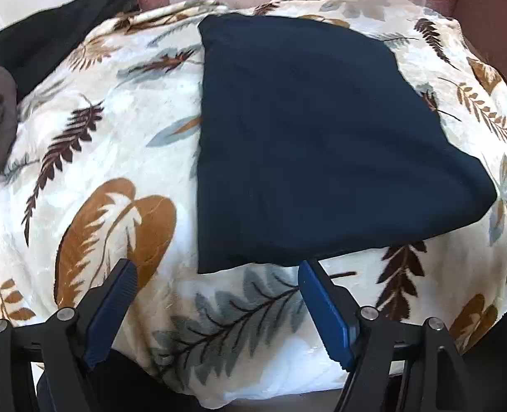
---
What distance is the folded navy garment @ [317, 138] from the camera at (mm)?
167mm
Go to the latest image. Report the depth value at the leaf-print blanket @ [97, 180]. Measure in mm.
215mm
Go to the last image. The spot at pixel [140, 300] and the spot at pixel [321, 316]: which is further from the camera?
the spot at pixel [140, 300]
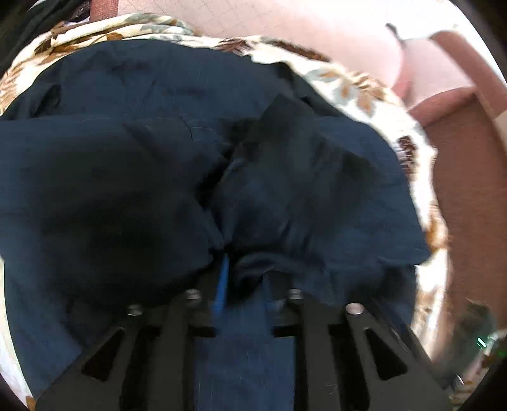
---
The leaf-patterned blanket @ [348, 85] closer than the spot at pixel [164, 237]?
no
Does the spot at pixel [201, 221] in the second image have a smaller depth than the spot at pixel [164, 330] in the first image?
yes
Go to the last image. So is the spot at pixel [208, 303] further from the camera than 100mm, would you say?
no
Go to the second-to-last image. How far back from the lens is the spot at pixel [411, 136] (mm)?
164mm
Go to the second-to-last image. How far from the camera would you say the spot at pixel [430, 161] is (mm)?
155mm
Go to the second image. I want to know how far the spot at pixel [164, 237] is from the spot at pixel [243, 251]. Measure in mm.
50mm
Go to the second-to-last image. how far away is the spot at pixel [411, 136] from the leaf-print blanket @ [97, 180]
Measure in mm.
279mm
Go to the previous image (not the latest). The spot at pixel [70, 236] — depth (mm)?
186mm
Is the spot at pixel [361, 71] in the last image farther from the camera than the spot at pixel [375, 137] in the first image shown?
yes
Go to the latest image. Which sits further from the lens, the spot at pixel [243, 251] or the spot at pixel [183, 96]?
the spot at pixel [183, 96]
